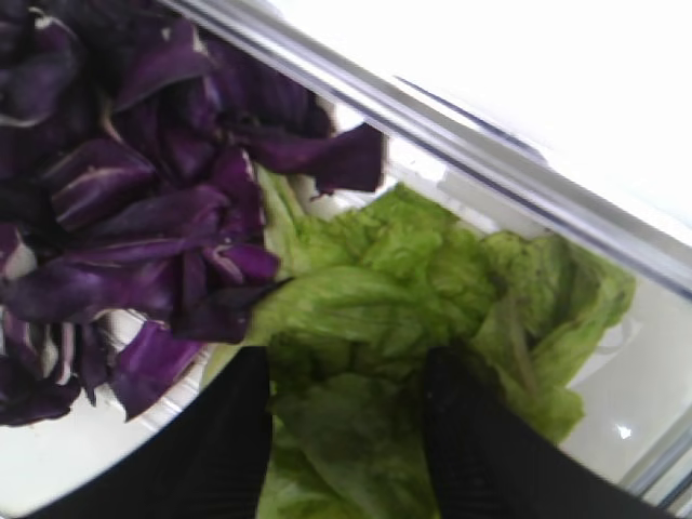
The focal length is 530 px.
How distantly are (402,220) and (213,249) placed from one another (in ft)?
0.164

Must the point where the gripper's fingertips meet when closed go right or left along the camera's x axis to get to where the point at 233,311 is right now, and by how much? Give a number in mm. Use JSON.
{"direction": "left", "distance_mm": 28}

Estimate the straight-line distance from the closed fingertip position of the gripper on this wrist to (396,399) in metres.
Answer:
0.012

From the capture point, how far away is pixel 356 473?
0.120 metres

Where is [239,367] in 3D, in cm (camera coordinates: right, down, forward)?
(-2.2, 2.5, 10.5)

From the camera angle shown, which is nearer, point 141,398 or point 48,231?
point 48,231

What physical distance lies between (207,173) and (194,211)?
0.010 m

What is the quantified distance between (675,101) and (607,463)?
0.090 metres

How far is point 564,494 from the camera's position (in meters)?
0.066

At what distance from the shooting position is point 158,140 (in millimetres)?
127

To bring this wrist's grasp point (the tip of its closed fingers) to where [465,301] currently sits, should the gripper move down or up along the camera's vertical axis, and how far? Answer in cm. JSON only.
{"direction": "up", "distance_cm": 2.0}

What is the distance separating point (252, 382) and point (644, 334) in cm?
9.3

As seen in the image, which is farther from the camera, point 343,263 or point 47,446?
point 47,446

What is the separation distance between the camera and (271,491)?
12.6 centimetres

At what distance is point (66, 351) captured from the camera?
5.99 inches

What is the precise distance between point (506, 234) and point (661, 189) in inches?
1.37

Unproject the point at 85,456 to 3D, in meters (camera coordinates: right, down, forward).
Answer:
(-0.090, 0.073, 0.183)

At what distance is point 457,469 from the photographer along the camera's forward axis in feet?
0.296

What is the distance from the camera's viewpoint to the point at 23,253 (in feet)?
0.445

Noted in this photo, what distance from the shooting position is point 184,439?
0.262 ft

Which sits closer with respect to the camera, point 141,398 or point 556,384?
point 556,384

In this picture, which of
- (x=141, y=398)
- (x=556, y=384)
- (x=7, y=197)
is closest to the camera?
(x=556, y=384)

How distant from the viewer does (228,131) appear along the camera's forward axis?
123mm

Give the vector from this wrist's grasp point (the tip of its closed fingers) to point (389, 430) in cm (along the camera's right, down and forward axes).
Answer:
(0.9, 1.0, 0.1)

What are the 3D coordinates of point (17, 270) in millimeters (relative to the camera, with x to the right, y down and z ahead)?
(-85, 7, 136)

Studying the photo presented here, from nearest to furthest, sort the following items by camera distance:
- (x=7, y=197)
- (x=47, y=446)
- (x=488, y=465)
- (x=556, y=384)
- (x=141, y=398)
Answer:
(x=488, y=465)
(x=556, y=384)
(x=7, y=197)
(x=141, y=398)
(x=47, y=446)

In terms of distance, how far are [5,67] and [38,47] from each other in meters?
0.013
